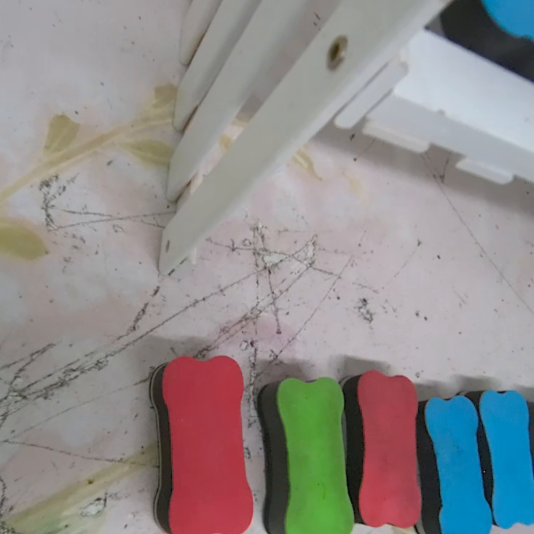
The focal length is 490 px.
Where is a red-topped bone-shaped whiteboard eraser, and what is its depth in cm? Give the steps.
Location: (197, 390)
Endpoints: (161, 451), (243, 448)
Apparent size = √((243 - 161)² + (451 - 448)²) = 82 px
Actual size ≈ 3.5 cm
Distance = focal length · actual size / apparent size = 490 · 3.5 / 82 = 20.9 cm
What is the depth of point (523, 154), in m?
0.13
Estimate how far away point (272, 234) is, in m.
0.26
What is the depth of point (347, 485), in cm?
24.1
